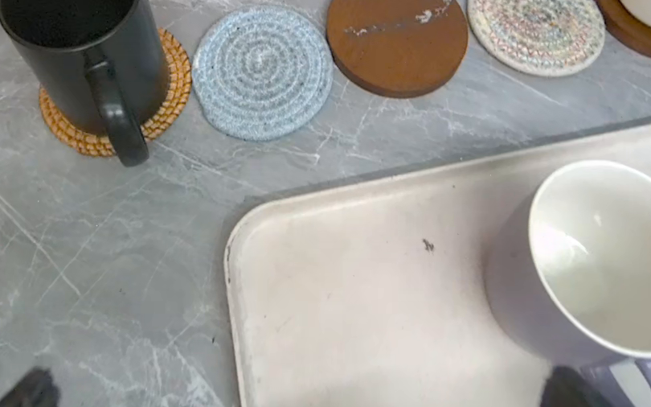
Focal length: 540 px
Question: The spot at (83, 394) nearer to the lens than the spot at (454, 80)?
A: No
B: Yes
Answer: B

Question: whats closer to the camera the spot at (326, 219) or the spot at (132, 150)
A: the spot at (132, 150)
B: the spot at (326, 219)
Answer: A

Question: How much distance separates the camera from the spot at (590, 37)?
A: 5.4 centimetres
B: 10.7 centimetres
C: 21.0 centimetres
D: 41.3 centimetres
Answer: D

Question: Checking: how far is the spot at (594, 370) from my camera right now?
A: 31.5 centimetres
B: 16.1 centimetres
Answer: A

